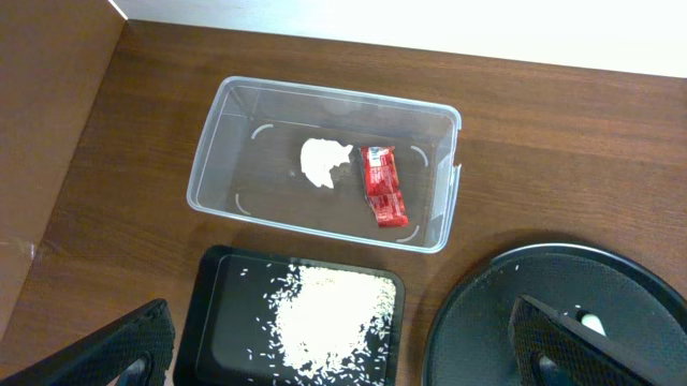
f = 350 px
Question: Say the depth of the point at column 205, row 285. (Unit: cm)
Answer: 47.1 cm

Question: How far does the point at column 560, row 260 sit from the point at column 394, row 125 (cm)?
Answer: 29.2 cm

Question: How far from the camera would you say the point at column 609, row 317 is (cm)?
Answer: 44.7 cm

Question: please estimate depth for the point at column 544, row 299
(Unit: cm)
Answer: 45.8 cm

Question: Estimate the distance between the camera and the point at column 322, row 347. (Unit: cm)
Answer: 45.7 cm

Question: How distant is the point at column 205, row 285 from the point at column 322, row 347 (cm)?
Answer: 17.8 cm

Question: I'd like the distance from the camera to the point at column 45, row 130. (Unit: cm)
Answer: 51.1 cm

